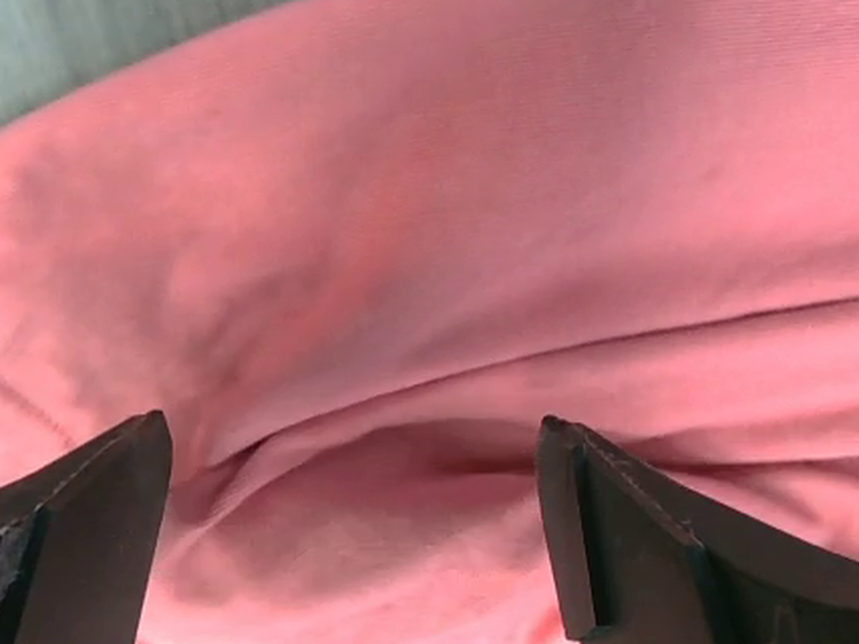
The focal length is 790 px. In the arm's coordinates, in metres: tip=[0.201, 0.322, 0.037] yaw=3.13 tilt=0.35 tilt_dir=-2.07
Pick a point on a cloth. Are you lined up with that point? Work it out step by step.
Cloth: pixel (640, 162)
Going straight down, the gripper lands at: (349, 417)
Gap right in the picture ≈ 0.052 m
Gap up in the picture ≈ 0.049 m
Picture right, in the arm's axes = (cos(yaw), sin(yaw)) = (cos(3.13), sin(3.13)) = (-1.000, 0.012)
Picture up, in the arm's axes = (-sin(yaw), cos(yaw)) = (-0.012, -1.000)
Move = gap right * picture right + gap up * picture up = 0.052 * (-1.000, 0.012) + 0.049 * (-0.012, -1.000) = (-0.053, -0.048) m
New position = tip + move = (0.201, 0.322) + (-0.053, -0.048) = (0.148, 0.274) m
Distance to move = sqrt((-0.053)^2 + (-0.048)^2) = 0.072 m
Lined up (within 0.02 m)? 0.072 >= 0.02, so no
